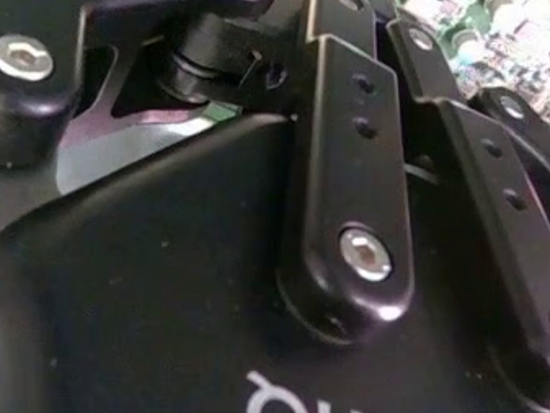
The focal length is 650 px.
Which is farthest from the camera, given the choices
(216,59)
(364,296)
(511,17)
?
(511,17)

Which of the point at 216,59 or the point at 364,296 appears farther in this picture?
the point at 216,59

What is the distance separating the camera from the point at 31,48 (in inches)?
2.83

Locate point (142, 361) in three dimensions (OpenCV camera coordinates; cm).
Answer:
(-1.1, 1.3, 5.3)

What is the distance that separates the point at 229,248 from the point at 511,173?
0.04 m

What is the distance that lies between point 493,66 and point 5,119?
7.05 inches

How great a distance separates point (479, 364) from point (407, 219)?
1.7cm

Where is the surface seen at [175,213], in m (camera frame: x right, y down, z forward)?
(-0.010, 0.001, 0.066)

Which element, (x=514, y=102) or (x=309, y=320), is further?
(x=514, y=102)

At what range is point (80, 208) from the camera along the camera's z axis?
0.203 ft

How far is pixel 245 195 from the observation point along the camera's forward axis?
0.238 feet

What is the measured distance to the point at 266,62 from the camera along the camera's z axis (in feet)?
0.35

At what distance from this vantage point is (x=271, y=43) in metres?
0.11

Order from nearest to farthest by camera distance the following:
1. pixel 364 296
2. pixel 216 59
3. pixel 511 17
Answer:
pixel 364 296 → pixel 216 59 → pixel 511 17

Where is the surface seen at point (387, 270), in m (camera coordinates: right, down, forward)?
(0.011, 0.006, 0.066)

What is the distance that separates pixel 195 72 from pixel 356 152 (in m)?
0.04

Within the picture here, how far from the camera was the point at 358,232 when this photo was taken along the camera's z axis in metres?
0.07

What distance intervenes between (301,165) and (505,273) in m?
0.03

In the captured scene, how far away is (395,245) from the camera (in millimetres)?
69

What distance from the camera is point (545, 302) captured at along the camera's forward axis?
0.07m

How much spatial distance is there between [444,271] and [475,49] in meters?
0.14

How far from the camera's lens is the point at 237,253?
6.6 cm

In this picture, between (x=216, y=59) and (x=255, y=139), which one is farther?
(x=216, y=59)
